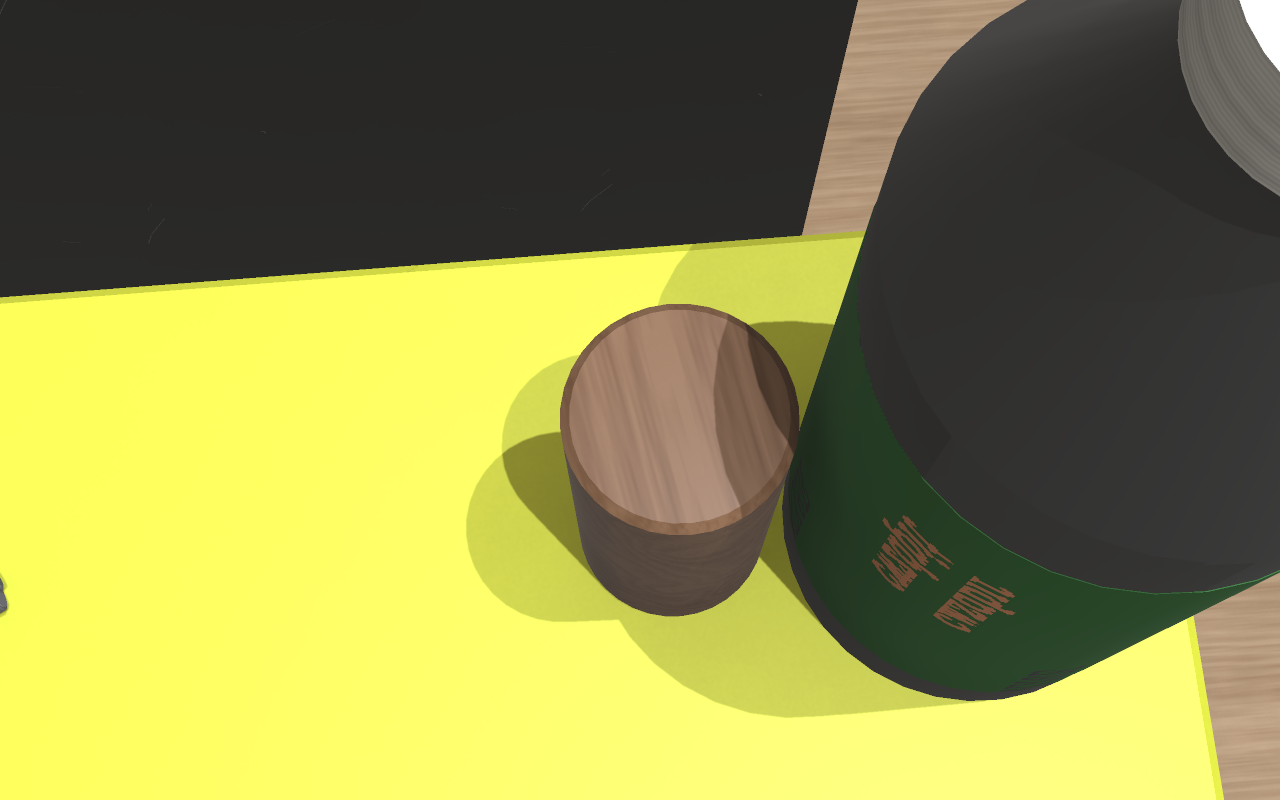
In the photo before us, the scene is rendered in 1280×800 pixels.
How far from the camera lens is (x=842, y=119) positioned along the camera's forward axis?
1274mm

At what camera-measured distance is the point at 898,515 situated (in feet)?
0.701

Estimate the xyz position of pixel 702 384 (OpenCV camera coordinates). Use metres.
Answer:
(0.009, -0.002, 0.239)

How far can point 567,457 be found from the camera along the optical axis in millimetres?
237

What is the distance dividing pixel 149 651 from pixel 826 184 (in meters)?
1.000

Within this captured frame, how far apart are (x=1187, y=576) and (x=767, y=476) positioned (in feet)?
0.221

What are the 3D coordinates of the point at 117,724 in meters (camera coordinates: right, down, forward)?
(-0.090, 0.056, 0.301)

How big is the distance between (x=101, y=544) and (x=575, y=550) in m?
0.084

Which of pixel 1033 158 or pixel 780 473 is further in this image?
pixel 780 473

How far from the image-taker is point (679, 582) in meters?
0.271

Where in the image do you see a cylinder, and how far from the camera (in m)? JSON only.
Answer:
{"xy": [677, 454], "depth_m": 0.236}

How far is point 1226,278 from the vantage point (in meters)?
0.147

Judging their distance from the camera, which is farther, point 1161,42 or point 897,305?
point 897,305

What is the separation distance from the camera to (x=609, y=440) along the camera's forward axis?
0.237 m

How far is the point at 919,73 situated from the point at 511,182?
0.543 meters

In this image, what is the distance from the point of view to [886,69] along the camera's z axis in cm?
128.4

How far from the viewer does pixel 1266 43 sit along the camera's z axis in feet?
0.406

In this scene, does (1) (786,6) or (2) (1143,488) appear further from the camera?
(1) (786,6)
